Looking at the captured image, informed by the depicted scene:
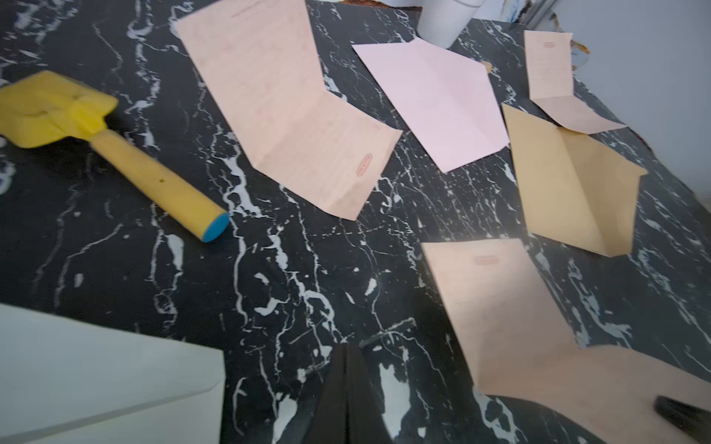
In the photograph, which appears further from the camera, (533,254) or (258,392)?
(533,254)

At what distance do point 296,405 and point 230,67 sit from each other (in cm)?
22.3

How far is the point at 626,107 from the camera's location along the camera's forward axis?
20.05 inches

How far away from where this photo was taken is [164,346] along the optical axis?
0.152 metres

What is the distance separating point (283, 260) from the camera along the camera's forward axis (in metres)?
0.195

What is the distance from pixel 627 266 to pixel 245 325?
0.426 m

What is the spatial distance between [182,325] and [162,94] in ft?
0.655

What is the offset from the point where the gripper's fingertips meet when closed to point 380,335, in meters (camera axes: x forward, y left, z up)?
(0.094, -0.025, -0.034)

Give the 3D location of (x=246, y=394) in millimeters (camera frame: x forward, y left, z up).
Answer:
(154, 62, -103)

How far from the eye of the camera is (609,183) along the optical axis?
32.3cm

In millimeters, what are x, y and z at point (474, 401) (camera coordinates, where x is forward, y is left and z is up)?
(187, -96, -131)

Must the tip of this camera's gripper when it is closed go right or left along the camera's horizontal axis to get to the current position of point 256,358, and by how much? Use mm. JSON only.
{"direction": "left", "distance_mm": 60}

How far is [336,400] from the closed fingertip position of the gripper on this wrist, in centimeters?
2.9

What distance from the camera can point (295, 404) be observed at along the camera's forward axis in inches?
6.21

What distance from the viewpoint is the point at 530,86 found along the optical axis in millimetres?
418

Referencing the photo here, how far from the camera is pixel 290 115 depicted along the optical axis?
0.250m

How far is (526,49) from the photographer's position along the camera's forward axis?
0.407m

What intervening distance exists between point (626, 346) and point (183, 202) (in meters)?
0.416

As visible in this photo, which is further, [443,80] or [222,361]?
[443,80]

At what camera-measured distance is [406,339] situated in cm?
19.3

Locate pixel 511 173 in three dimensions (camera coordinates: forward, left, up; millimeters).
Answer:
(318, -209, 51)

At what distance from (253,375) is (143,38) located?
0.324 meters

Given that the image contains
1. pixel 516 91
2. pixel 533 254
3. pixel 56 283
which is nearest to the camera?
pixel 56 283

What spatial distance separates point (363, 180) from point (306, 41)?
13.9 cm

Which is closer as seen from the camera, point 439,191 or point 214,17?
point 214,17

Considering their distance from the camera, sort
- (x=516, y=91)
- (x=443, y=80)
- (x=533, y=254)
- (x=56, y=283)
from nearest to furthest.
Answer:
1. (x=56, y=283)
2. (x=533, y=254)
3. (x=443, y=80)
4. (x=516, y=91)

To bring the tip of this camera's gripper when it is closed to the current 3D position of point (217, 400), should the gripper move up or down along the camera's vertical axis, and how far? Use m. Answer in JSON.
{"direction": "down", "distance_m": 0.051}
